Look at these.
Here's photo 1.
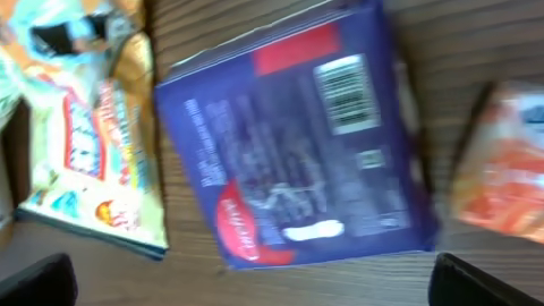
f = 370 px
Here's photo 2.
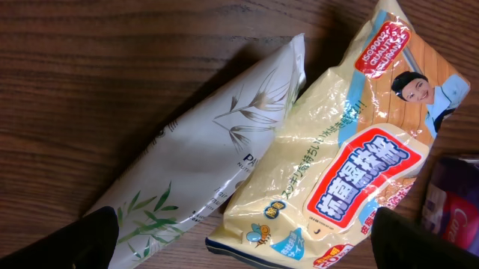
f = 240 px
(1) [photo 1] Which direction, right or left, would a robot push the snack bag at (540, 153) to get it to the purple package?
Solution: left
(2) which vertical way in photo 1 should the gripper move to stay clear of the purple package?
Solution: down
